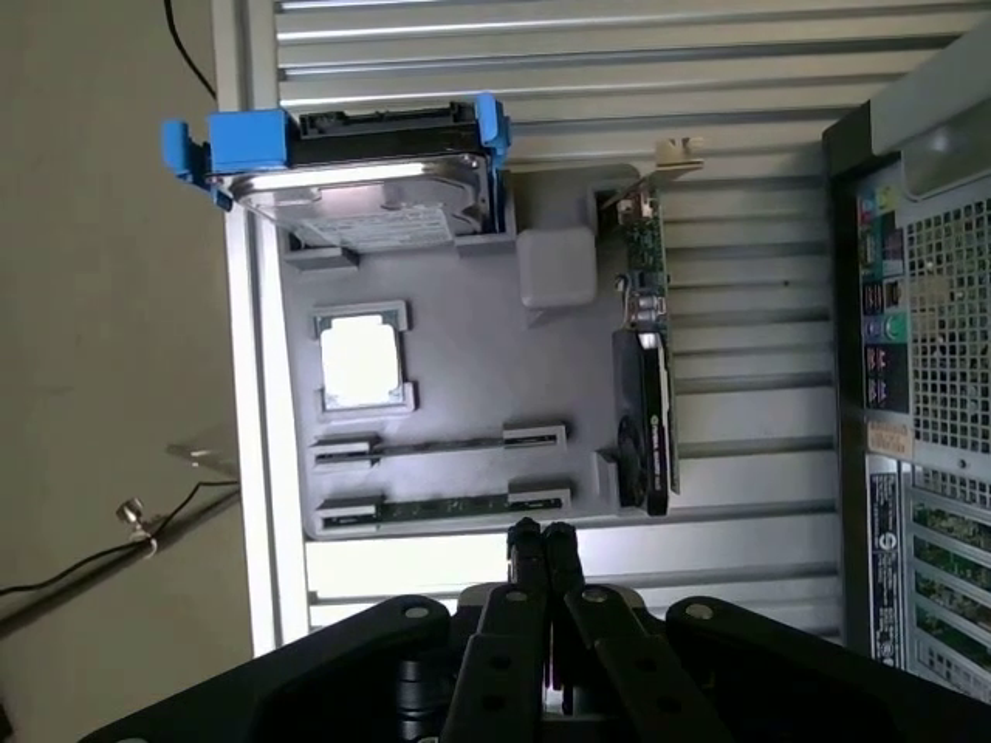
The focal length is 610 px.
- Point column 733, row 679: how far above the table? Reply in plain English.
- Measured up from the table, point column 733, row 679 is at 27 centimetres.
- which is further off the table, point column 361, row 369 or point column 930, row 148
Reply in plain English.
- The one that's higher is point column 930, row 148.
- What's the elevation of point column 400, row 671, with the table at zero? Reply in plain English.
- Relative to the table, the height of point column 400, row 671 is 27 centimetres.
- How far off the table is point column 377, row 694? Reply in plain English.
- Relative to the table, the height of point column 377, row 694 is 28 centimetres.
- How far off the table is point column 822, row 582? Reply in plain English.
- Point column 822, row 582 is 0 centimetres above the table.
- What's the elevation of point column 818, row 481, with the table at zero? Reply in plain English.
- Measured up from the table, point column 818, row 481 is at 0 centimetres.
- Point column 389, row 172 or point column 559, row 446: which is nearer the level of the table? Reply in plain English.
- The one that's lower is point column 559, row 446.
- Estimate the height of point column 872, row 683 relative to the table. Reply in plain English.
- Point column 872, row 683 is 29 centimetres above the table.
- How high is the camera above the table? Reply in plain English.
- The camera is 37 centimetres above the table.
